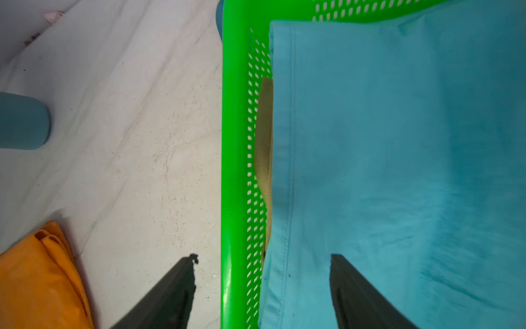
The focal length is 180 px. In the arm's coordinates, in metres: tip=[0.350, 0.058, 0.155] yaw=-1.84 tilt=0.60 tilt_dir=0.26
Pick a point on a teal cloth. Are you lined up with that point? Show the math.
Teal cloth: at (399, 166)
Going straight down, the gripper lands at: (298, 212)
Gap right in the image ≈ 0.082 m
Gap up in the image ≈ 0.050 m
Image right, in the arm's axes = (cos(yaw), sin(yaw)) = (cos(-1.84), sin(-1.84)) = (-0.266, -0.964)
Image up, in the arm's axes = (-sin(yaw), cos(yaw)) = (0.964, -0.266)
Move = gap right * image right + gap up * image up = 0.082 * (-0.266, -0.964) + 0.050 * (0.964, -0.266) = (0.026, -0.092) m
Goal = tip + move = (0.350, 0.058) + (0.026, -0.092) = (0.376, -0.034) m
Length of the move = sqrt(0.026^2 + (-0.092)^2) = 0.096 m
Lined up (within 0.02 m)? 0.096 >= 0.02, so no
